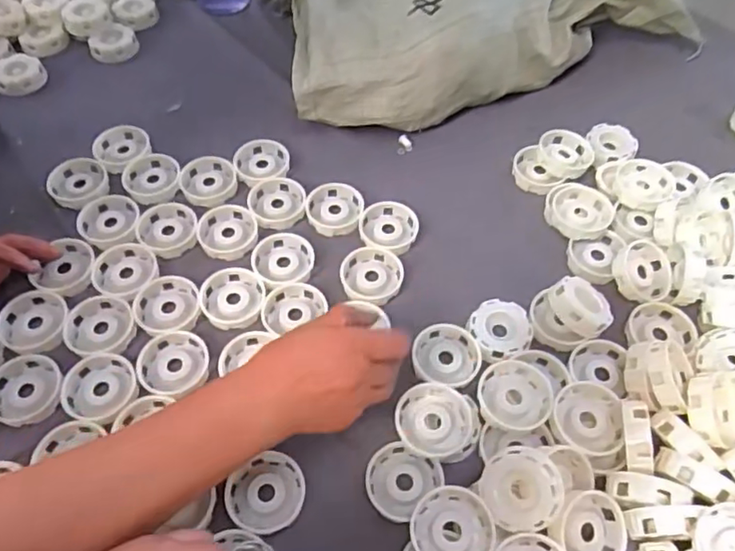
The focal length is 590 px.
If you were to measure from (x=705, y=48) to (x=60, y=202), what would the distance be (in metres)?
0.837

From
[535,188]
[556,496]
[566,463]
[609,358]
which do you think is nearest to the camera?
[556,496]

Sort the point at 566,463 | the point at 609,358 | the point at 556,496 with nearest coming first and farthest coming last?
1. the point at 556,496
2. the point at 566,463
3. the point at 609,358

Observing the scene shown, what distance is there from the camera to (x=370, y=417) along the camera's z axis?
1.663 feet

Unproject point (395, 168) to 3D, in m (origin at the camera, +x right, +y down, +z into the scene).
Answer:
(0.032, -0.124, 0.681)

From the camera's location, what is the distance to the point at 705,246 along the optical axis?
61.1 centimetres

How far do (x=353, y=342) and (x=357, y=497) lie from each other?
0.144 meters

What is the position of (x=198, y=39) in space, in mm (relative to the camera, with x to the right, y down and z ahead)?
(-236, -329, 821)

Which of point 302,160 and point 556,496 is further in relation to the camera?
point 302,160

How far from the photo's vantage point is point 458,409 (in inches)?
19.67

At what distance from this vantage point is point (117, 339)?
54.6 cm

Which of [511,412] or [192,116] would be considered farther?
[192,116]

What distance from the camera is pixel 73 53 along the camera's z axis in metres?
0.770

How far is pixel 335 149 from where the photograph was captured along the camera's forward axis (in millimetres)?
682

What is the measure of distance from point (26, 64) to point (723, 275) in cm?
83.8

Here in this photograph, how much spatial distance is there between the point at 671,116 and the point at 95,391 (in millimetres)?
735

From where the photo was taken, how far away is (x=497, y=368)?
0.517 meters

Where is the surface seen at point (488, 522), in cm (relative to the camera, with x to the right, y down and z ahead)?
(9.2, 18.7, 44.5)

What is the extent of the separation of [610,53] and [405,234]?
0.435m

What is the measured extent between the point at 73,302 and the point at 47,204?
5.47 inches

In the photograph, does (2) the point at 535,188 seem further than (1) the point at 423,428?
Yes

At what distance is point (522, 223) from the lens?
2.089 feet

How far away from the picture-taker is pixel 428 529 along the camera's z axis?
44.7 cm
